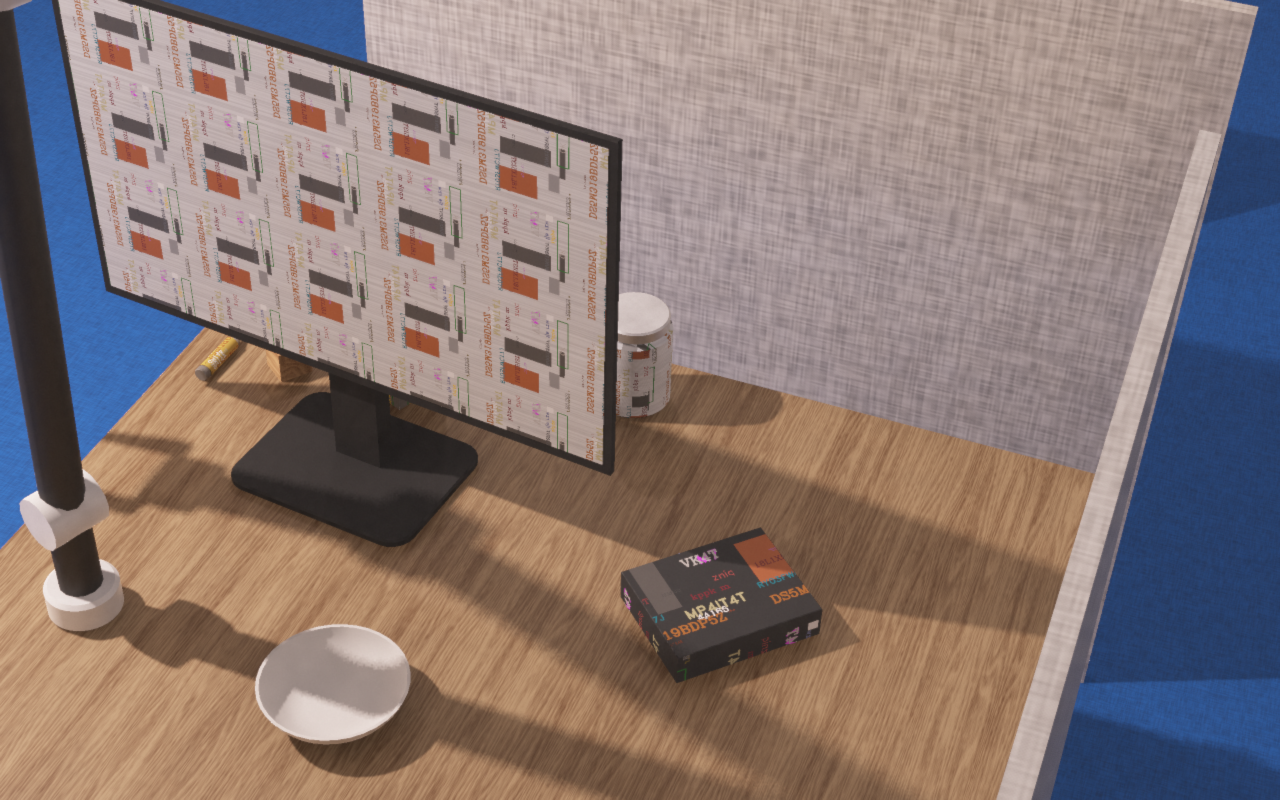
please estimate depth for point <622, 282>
2.5 meters.
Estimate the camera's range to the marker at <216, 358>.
2.2 meters.
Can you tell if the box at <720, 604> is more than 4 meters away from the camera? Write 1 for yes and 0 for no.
0
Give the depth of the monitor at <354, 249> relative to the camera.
1.8 meters.
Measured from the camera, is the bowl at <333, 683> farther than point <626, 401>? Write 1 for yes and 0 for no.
0
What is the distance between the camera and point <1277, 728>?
2.6 meters.
